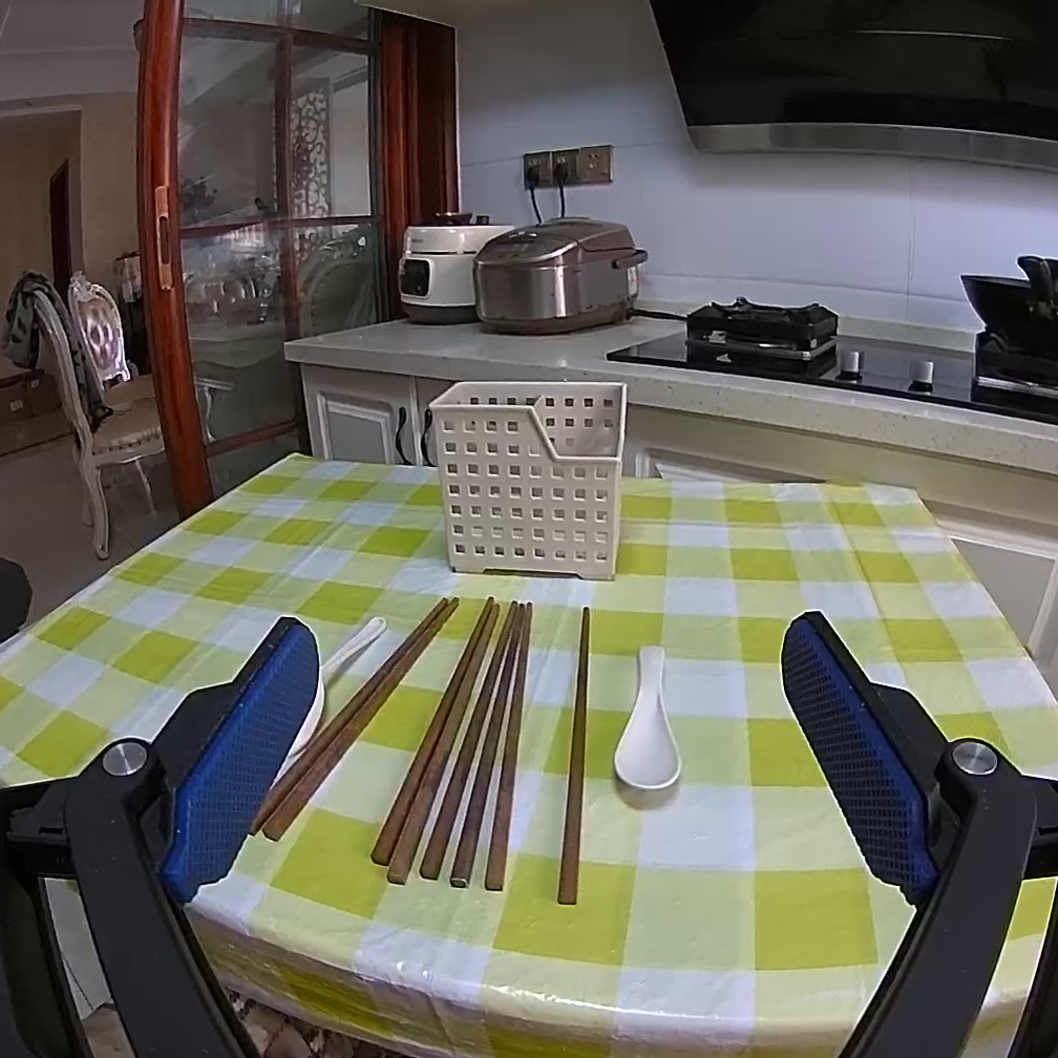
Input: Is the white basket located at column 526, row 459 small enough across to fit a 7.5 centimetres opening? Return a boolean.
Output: False
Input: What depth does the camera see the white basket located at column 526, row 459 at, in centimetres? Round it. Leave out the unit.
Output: 50
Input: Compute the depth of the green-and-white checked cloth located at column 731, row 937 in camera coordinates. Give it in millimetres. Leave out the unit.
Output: 216
